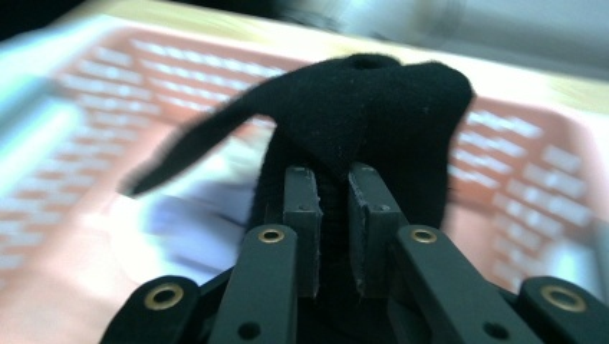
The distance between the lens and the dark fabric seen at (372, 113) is 10.1 cm.
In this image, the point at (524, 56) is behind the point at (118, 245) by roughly 127.5 cm.
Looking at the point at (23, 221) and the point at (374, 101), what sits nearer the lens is the point at (374, 101).
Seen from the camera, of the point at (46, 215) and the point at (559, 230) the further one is the point at (46, 215).
